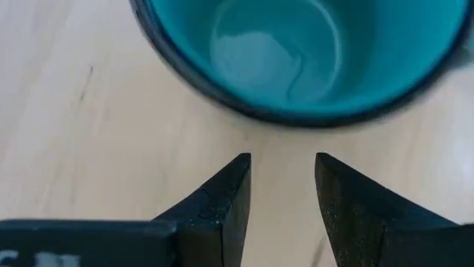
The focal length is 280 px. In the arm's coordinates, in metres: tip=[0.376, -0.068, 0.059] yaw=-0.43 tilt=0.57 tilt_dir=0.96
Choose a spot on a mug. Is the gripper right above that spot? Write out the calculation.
Mug: at (306, 34)
Where the gripper would land: (261, 167)
Error right in the picture ≈ 0.025 m
Error up in the picture ≈ 0.080 m
Picture right, in the arm's axes = (cos(yaw), sin(yaw)) = (cos(-0.43), sin(-0.43)) = (0.909, -0.417)
Picture up, in the arm's axes = (-sin(yaw), cos(yaw)) = (0.417, 0.909)
Move = error right × picture right + error up × picture up = 0.025 × (0.909, -0.417) + 0.080 × (0.417, 0.909) = (0.056, 0.062) m
New position = tip + move = (0.376, -0.068) + (0.056, 0.062) = (0.432, -0.006) m
Distance to move = √(0.056² + 0.062²) = 0.084 m
Lined up (within 0.02 m)? 0.084 ≥ 0.02, so no
